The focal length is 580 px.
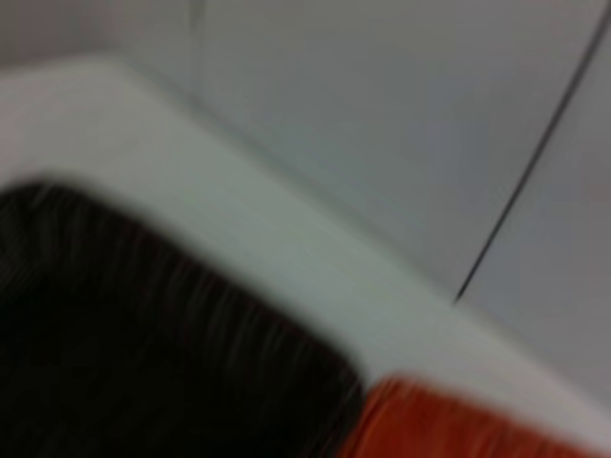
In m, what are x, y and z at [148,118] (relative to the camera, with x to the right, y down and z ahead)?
(-0.195, -0.133, 0.691)

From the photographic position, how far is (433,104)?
50.5cm

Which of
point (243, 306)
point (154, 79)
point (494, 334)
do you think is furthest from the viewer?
point (154, 79)

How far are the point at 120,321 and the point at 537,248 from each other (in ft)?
1.145

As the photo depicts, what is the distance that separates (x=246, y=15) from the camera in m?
0.605

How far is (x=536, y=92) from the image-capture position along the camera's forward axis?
1.450ft

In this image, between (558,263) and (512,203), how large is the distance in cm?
6.2

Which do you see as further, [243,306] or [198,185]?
[198,185]

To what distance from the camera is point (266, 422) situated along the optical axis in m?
0.416

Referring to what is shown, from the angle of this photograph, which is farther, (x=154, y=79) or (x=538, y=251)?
(x=154, y=79)

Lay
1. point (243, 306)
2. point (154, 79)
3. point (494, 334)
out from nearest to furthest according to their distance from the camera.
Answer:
point (243, 306) → point (494, 334) → point (154, 79)

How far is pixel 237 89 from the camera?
661 millimetres

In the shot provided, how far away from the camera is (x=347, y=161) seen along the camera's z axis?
598mm

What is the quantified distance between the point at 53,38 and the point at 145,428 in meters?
0.600

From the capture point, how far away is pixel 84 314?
0.458 metres

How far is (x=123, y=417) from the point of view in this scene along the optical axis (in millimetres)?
402

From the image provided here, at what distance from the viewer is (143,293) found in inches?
18.10

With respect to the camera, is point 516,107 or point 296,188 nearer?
point 516,107

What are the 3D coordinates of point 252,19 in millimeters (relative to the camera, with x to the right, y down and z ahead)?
(-62, -218, 602)

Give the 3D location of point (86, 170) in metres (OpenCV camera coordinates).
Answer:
(-0.231, -0.062, 0.598)

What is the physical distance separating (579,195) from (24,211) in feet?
1.409

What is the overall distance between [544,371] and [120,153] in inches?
18.83

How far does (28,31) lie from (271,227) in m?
0.456
